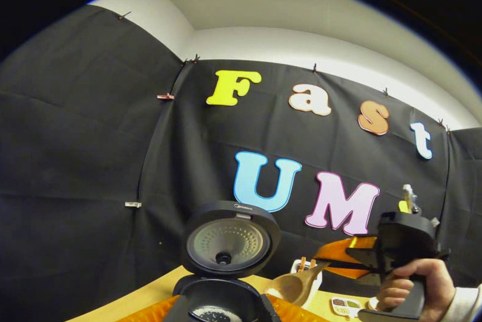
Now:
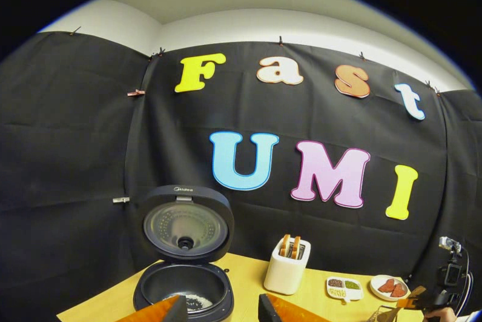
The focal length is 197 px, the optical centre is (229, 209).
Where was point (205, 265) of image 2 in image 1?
[238, 282]
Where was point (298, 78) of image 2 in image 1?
[327, 109]
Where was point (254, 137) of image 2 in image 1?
[278, 162]
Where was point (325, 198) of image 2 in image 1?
[335, 227]
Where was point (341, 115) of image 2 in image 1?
[360, 150]
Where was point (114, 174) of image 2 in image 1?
[130, 177]
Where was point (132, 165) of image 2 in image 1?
[149, 171]
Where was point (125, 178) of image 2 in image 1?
[140, 183]
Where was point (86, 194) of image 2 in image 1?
[99, 192]
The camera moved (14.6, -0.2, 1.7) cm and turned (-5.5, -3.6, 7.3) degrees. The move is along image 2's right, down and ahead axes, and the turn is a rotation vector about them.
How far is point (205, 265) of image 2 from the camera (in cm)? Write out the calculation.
Match in image 1: (238, 282)
Lens distortion: too large to triangulate
Depth by eye ≈ 51.4 cm
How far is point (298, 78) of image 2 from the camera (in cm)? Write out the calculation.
Match in image 1: (327, 109)
Lens distortion: too large to triangulate
Depth by eye ≈ 73.1 cm
